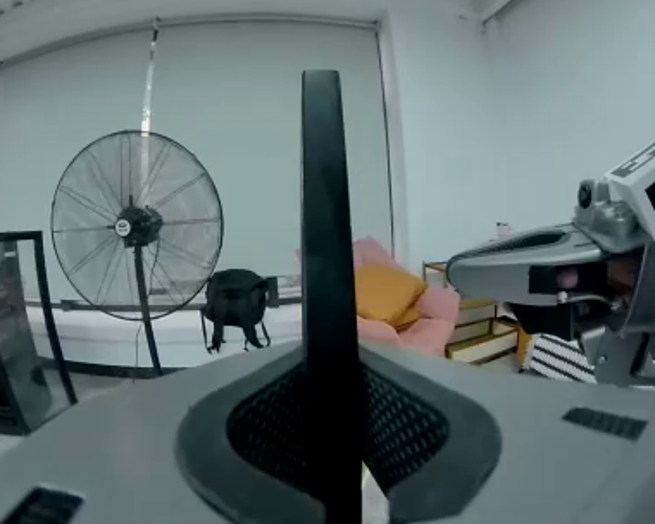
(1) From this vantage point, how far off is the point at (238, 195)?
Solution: 1.66 m.
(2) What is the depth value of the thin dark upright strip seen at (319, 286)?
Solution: 0.09 m.
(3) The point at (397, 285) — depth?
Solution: 1.32 m.
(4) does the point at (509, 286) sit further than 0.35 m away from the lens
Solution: No.
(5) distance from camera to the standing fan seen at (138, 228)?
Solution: 0.95 m.
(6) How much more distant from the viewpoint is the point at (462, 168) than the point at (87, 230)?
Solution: 0.90 m.
